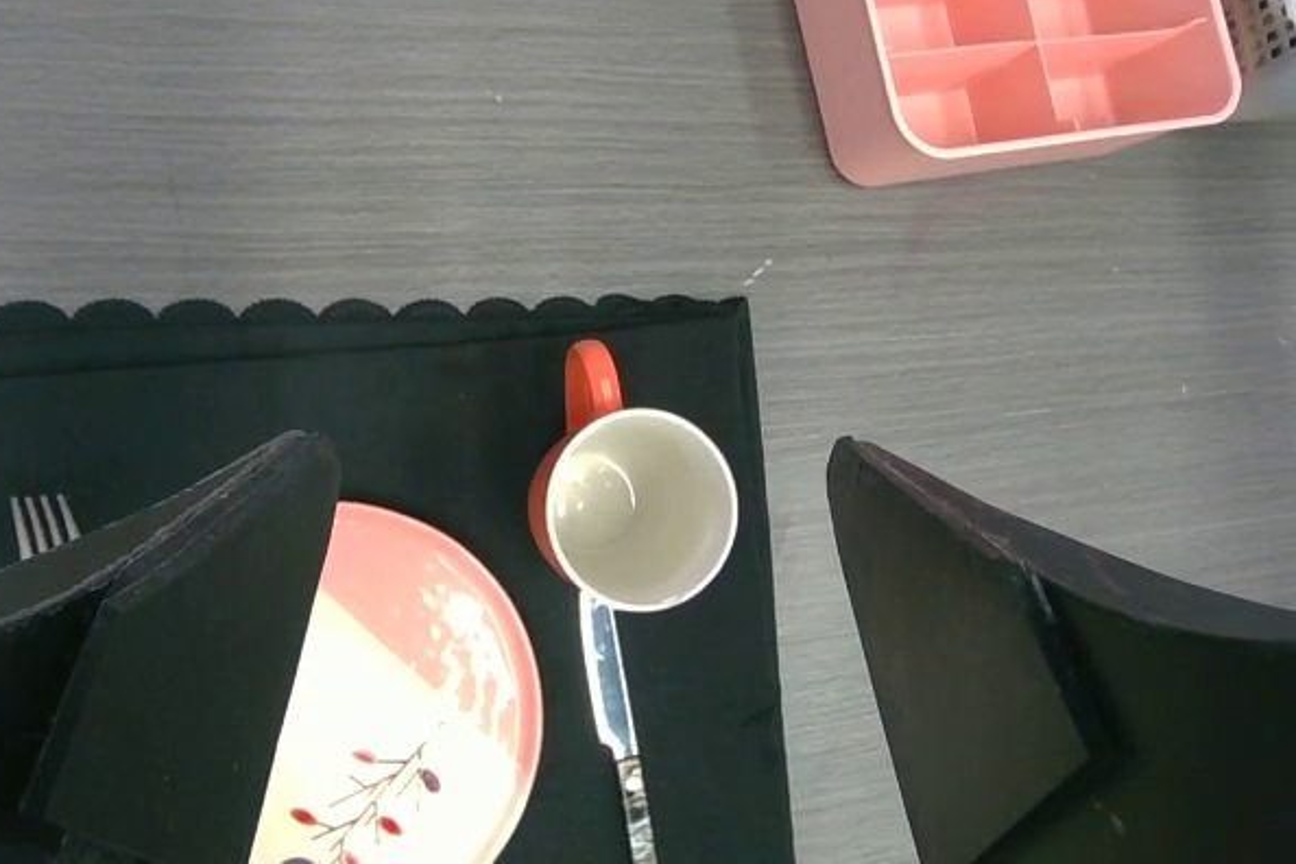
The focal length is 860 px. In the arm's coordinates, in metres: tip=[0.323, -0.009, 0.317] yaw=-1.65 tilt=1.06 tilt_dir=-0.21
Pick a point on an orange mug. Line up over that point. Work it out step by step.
Orange mug: at (633, 494)
Spot straight below the gripper: (452, 475)
Error right in the picture ≈ 0.092 m
Error up in the picture ≈ -0.009 m
Picture right, in the arm's axes = (cos(yaw), sin(yaw)) = (cos(-1.65), sin(-1.65)) = (-0.079, -0.997)
Picture up, in the arm's axes = (-sin(yaw), cos(yaw)) = (0.997, -0.079)
Move = error right · picture right + error up · picture up = 0.092 · (-0.079, -0.997) + (-0.009) · (0.997, -0.079) = (-0.016, -0.091) m
Target = tip + move = (0.323, -0.009) + (-0.016, -0.091) = (0.307, -0.100) m
Distance to move = √((-0.016)² + (-0.091)²) = 0.092 m
Lined up to begin with (within 0.02 m)? 0.092 ≥ 0.02, so no
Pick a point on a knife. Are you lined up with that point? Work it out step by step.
Knife: at (625, 756)
Spot straight below the gripper: (452, 475)
Error right in the picture ≈ 0.090 m
Error up in the picture ≈ -0.140 m
Picture right, in the arm's axes = (cos(yaw), sin(yaw)) = (cos(-1.65), sin(-1.65)) = (-0.079, -0.997)
Picture up, in the arm's axes = (-sin(yaw), cos(yaw)) = (0.997, -0.079)
Move = error right · picture right + error up · picture up = 0.090 · (-0.079, -0.997) + (-0.140) · (0.997, -0.079) = (-0.147, -0.079) m
Target = tip + move = (0.323, -0.009) + (-0.147, -0.079) = (0.176, -0.088) m
Distance to move = √((-0.147)² + (-0.079)²) = 0.167 m
Lined up (within 0.02 m)? 0.167 ≥ 0.02, so no
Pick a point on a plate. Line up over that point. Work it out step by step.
Plate: at (406, 760)
Spot straight below the gripper: (452, 475)
Error right in the picture ≈ -0.017 m
Error up in the picture ≈ -0.134 m
Picture right, in the arm's axes = (cos(yaw), sin(yaw)) = (cos(-1.65), sin(-1.65)) = (-0.079, -0.997)
Picture up, in the arm's axes = (-sin(yaw), cos(yaw)) = (0.997, -0.079)
Move = error right · picture right + error up · picture up = -0.017 · (-0.079, -0.997) + (-0.134) · (0.997, -0.079) = (-0.132, 0.028) m
Target = tip + move = (0.323, -0.009) + (-0.132, 0.028) = (0.191, 0.019) m
Distance to move = √((-0.132)² + 0.028²) = 0.135 m
Lined up to begin with (within 0.02 m)? 0.135 ≥ 0.02, so no
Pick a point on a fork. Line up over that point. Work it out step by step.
Fork: at (33, 509)
Spot straight below the gripper: (452, 475)
Error right in the picture ≈ -0.188 m
Error up in the picture ≈ -0.016 m
Picture right, in the arm's axes = (cos(yaw), sin(yaw)) = (cos(-1.65), sin(-1.65)) = (-0.079, -0.997)
Picture up, in the arm's axes = (-sin(yaw), cos(yaw)) = (0.997, -0.079)
Move = error right · picture right + error up · picture up = -0.188 · (-0.079, -0.997) + (-0.016) · (0.997, -0.079) = (-0.001, 0.189) m
Target = tip + move = (0.323, -0.009) + (-0.001, 0.189) = (0.322, 0.180) m
Distance to move = √((-0.001)² + 0.189²) = 0.189 m
Lined up to begin with (within 0.02 m)? 0.189 ≥ 0.02, so no
